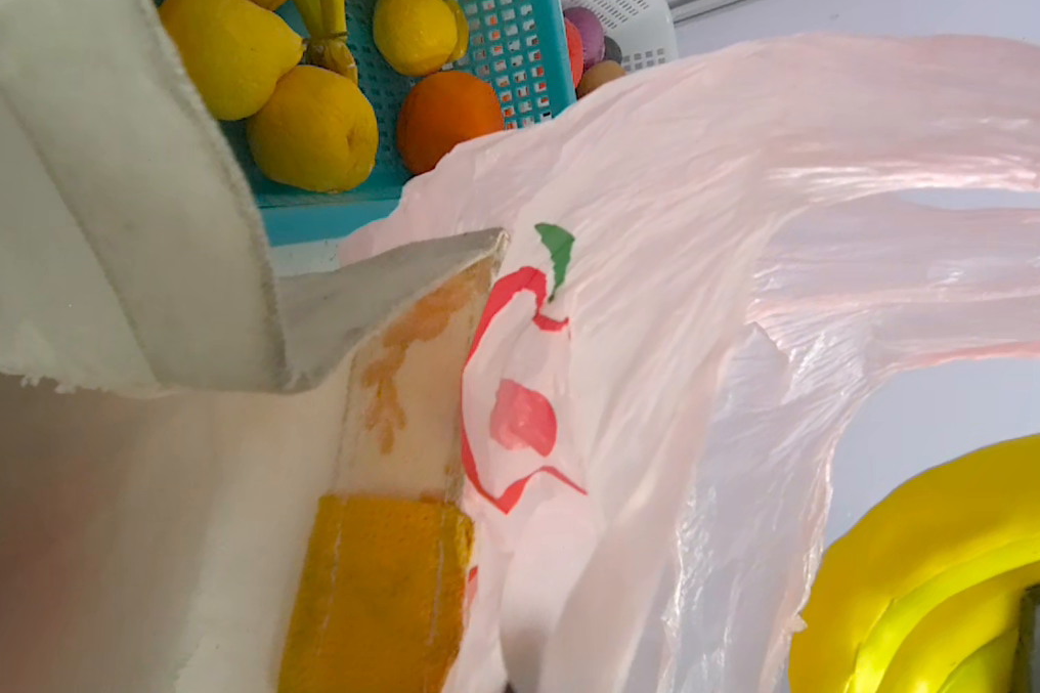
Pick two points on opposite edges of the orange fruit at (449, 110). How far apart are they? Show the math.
True size ≈ 7.3 cm
Edge pixels: (396, 141), (491, 87)
Size in the image = √((491 − 396)² + (141 − 87)²) = 109 px
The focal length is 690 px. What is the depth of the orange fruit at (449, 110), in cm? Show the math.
Distance from the camera = focal length × true size / size in the image = 690 × 7.3 / 109 = 46.2 cm
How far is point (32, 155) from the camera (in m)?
0.101
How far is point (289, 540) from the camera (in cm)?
16.4
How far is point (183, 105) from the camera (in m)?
0.090
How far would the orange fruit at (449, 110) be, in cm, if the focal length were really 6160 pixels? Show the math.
Distance from the camera = focal length × true size / size in the image = 6160 × 7.3 / 109 = 412.6 cm
